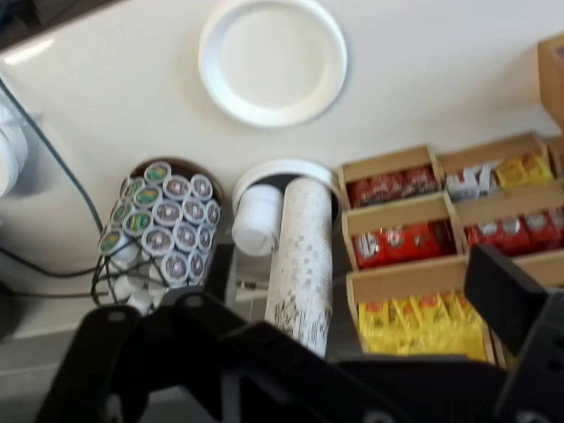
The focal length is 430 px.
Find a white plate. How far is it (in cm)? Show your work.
Location: (272, 49)
Edge pixels: (198, 63), (346, 63)
Size in the image = 346 - 198 = 148 px
Physical size ≈ 21.5 cm
Distance from the camera = focal length * physical size / size in the image = 430 * 21.5 / 148 = 62.5 cm
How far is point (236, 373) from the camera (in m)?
0.092
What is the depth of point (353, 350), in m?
0.759
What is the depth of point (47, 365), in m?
1.036
